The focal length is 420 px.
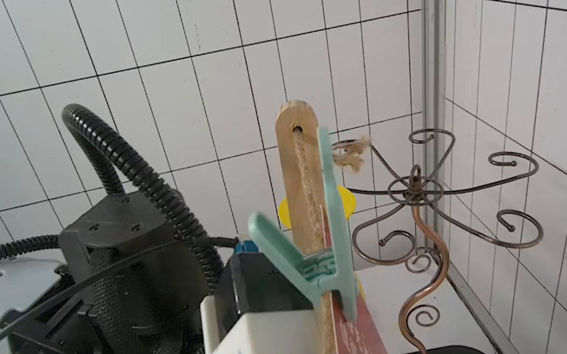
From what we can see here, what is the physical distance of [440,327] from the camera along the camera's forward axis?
66.6 cm

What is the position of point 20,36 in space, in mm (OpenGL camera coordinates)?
(-370, 185, -639)

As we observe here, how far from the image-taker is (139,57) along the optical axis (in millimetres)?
668

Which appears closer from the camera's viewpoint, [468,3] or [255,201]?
[468,3]

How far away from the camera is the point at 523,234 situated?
1.804ft

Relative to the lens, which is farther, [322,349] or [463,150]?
[463,150]

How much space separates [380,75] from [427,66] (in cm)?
8.4

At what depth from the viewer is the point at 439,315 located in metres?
0.676

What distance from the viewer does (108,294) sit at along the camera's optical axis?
8.94 inches

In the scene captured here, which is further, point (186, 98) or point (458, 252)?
point (458, 252)

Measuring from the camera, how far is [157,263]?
22.0 centimetres

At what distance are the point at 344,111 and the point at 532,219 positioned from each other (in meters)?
0.353

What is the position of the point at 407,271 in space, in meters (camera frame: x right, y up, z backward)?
(0.249, -0.176, -0.800)

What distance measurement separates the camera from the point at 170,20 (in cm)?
65.3

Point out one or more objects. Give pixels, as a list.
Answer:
- green peg (316, 261)

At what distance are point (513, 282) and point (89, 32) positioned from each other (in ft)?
2.363

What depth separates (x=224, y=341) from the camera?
15.2 centimetres

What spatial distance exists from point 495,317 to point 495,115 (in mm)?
323
